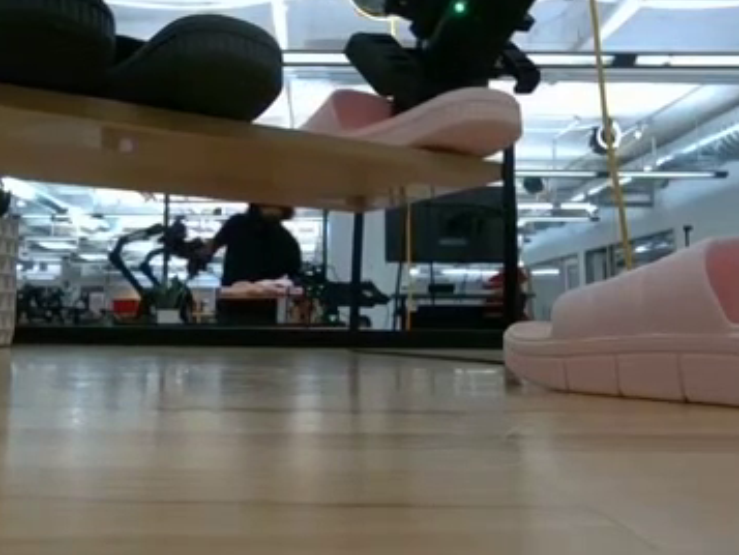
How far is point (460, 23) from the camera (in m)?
0.488
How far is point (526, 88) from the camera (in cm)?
55.7
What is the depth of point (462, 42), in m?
0.493
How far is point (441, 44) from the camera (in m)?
0.503
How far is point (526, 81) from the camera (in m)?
0.553
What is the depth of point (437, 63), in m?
0.510
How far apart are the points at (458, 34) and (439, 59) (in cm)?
2.4
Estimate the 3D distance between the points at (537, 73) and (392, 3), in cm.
14.0
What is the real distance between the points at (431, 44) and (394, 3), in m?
0.044
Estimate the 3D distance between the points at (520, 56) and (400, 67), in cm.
15.3
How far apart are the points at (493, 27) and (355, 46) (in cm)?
9.8
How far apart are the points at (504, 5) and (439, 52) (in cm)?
5.7
